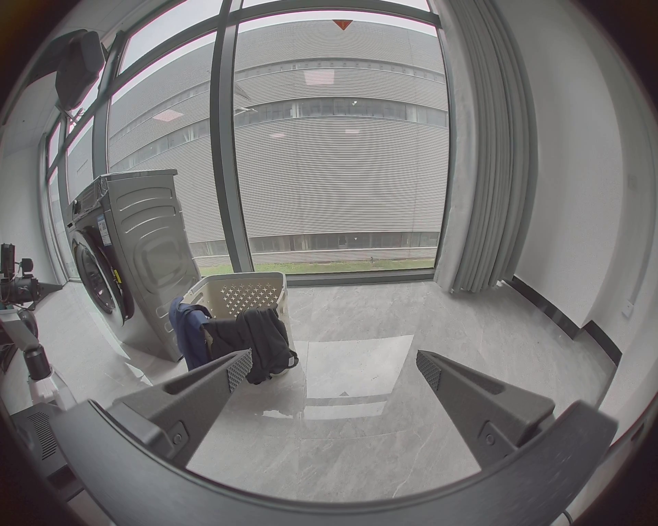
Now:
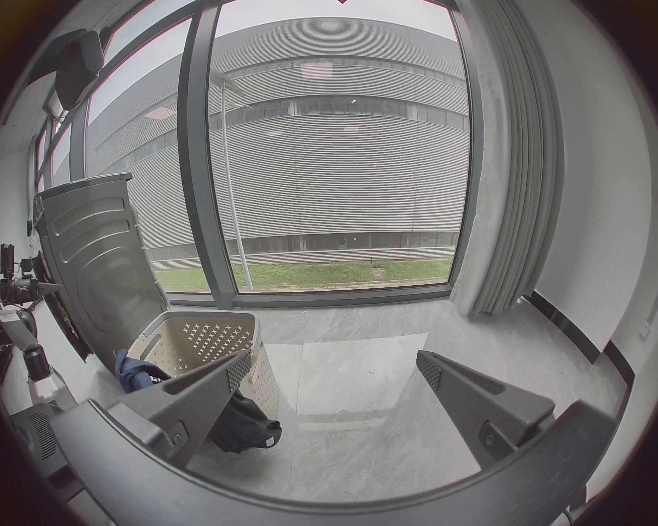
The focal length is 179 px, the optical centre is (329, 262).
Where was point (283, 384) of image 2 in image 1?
[296, 338]
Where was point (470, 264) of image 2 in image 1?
[448, 248]
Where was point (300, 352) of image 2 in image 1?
[309, 316]
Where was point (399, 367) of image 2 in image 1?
[389, 326]
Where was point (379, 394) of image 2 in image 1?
[373, 344]
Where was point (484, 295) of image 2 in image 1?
[462, 274]
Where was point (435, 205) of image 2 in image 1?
[419, 201]
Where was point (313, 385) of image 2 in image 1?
[320, 338]
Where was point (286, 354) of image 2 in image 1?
[298, 318]
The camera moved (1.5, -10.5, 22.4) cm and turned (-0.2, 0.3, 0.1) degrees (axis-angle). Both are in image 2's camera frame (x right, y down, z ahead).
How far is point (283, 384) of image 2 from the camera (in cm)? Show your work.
Match in image 1: (296, 338)
Lens distortion: too large to triangulate
Depth by eye ≈ 59.2 cm
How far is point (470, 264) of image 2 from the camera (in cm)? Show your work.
Match in image 1: (448, 248)
Lens distortion: too large to triangulate
Depth by eye ≈ 78.4 cm
